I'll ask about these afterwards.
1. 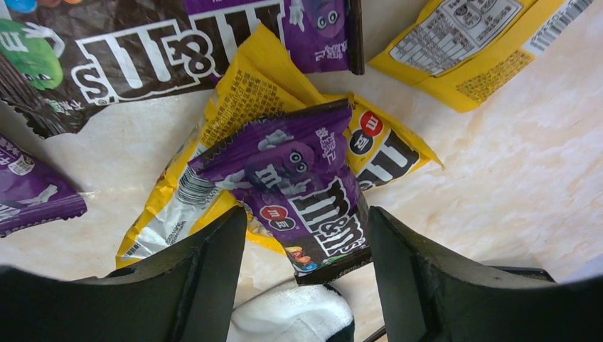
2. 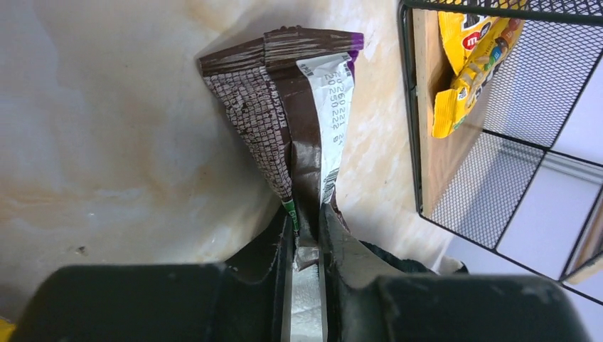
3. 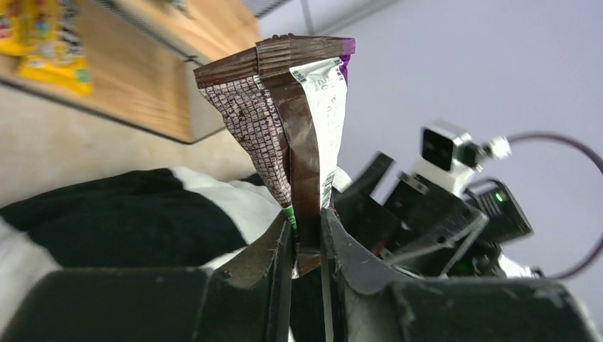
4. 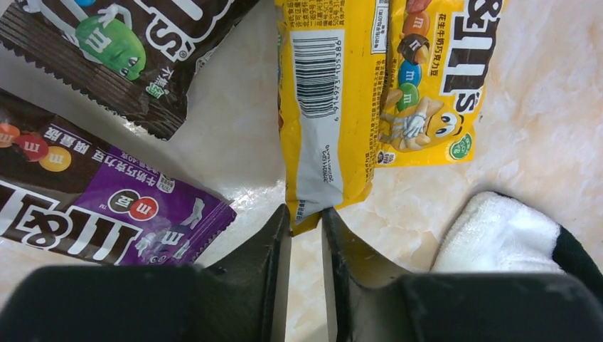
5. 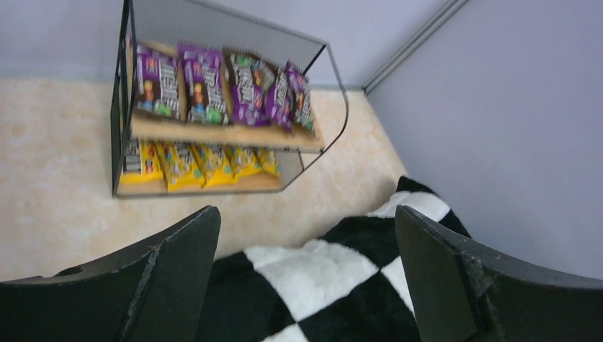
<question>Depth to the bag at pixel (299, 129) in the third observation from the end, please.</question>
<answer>Estimated at 11.6 cm.</answer>
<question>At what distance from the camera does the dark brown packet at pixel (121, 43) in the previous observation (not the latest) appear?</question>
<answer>I'd say 10.4 cm.</answer>
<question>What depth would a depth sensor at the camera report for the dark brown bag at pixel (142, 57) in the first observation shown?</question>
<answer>9.9 cm or so.</answer>
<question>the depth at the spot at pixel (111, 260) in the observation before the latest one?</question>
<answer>Estimated at 12.9 cm.</answer>
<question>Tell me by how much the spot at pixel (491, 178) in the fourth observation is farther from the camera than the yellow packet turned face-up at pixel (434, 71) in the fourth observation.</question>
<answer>7.0 cm.</answer>
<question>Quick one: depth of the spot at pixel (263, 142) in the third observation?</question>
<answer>I'd estimate 11.5 cm.</answer>
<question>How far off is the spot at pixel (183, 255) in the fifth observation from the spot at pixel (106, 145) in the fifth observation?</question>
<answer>Around 47.8 cm.</answer>
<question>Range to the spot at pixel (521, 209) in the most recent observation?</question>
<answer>Looks like 76.7 cm.</answer>
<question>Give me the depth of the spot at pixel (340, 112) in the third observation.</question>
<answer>About 12.5 cm.</answer>
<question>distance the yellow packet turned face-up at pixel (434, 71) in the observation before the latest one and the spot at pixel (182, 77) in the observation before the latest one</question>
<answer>It comes to 10.9 cm.</answer>
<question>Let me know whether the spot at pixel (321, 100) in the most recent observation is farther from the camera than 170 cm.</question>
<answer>No</answer>
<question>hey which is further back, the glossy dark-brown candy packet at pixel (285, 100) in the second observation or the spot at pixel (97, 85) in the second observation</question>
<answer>It would be the glossy dark-brown candy packet at pixel (285, 100) in the second observation.</answer>
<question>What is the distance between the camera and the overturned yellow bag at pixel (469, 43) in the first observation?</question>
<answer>It's roughly 11.8 cm from the lens.</answer>
